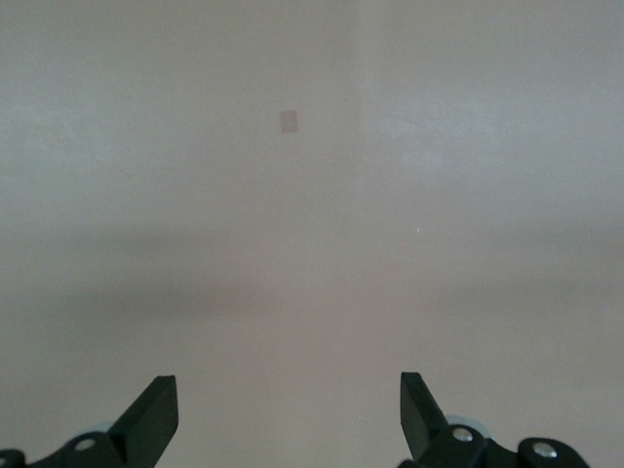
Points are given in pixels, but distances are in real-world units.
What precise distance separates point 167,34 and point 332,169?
0.283 metres

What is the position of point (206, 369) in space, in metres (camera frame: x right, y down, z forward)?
(-0.168, 0.202, 0.581)

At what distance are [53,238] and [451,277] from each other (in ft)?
1.926

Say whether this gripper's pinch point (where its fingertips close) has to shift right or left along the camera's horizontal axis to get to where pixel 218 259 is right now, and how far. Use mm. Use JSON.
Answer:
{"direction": "left", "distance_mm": 130}

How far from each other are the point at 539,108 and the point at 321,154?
0.321m

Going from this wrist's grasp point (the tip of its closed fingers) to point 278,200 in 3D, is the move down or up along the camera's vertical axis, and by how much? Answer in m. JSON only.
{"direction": "up", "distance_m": 0.116}

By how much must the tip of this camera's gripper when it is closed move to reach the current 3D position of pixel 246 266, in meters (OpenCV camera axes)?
(-0.091, -0.020, 0.393)

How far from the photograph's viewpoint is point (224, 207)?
1.770 feet

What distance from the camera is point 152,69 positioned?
50.2cm

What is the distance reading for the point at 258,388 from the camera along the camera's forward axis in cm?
59.2

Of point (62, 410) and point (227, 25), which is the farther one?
point (62, 410)

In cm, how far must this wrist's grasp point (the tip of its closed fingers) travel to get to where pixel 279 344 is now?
43.2

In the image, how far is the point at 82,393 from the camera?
57.6cm

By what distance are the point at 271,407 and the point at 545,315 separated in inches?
18.06

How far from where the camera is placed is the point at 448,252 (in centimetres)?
56.9

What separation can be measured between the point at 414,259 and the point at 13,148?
585mm

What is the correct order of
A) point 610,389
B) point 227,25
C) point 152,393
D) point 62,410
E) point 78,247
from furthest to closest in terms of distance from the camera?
point 610,389, point 62,410, point 78,247, point 227,25, point 152,393

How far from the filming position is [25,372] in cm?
56.5

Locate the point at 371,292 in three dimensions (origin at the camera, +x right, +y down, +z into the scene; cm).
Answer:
(8.6, 8.2, 57.5)

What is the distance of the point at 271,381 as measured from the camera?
591 mm

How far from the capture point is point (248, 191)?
1.764 feet

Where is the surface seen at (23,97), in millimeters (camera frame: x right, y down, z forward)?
(-388, -187, 499)

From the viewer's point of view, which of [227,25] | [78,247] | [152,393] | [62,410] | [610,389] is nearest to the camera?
[152,393]

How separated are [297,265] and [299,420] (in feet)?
0.843

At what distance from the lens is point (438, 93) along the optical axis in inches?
20.76

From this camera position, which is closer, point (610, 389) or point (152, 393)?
point (152, 393)
